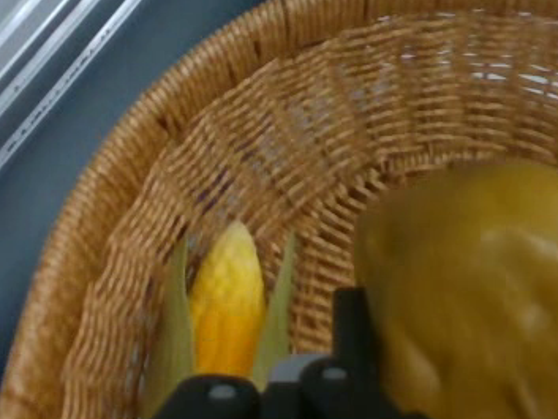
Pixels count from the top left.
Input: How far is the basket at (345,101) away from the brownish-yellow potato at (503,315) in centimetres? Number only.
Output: 22.3
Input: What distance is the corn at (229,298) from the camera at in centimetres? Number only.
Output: 34.1
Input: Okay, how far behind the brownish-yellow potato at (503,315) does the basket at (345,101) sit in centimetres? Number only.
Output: 21.5
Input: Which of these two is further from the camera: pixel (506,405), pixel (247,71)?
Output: pixel (247,71)
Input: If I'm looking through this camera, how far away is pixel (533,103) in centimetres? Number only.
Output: 35.3
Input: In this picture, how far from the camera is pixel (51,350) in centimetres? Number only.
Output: 30.0
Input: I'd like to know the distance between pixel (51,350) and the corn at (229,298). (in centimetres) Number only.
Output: 6.7
